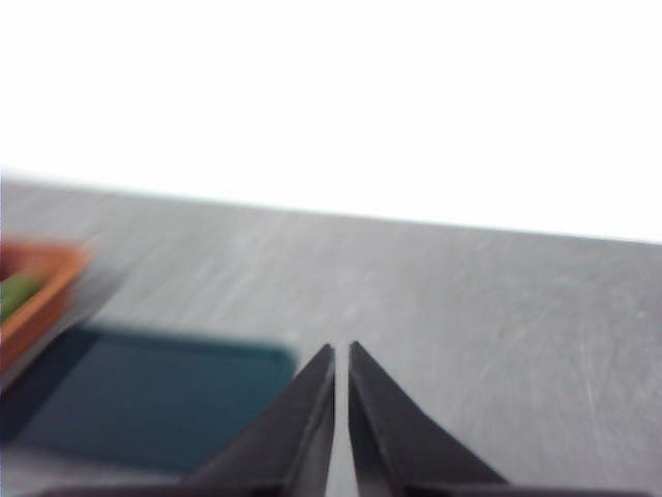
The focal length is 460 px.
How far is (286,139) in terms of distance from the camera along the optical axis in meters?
0.786

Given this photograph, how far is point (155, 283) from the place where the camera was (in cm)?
62.9

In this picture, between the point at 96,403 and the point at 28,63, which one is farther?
the point at 28,63

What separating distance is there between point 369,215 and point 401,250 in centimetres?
12.2

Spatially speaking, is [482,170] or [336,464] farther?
[482,170]

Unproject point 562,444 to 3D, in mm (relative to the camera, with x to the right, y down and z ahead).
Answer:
(209, 186, 441)

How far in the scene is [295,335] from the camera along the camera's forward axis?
1.809ft

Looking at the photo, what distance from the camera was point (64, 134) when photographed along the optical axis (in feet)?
2.754

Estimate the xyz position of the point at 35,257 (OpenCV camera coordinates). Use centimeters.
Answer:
(-36.9, 1.2, 57.0)

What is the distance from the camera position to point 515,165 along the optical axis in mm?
755

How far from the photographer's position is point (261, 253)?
2.317 ft

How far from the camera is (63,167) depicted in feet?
2.864

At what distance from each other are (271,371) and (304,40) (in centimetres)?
49.1

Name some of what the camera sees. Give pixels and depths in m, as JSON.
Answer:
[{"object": "dark plate", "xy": [156, 403], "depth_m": 0.453}]

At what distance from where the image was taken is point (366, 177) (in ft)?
2.624

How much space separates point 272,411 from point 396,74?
69.7 cm

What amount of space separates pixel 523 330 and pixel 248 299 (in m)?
0.350

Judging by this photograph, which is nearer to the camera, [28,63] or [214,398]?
[214,398]
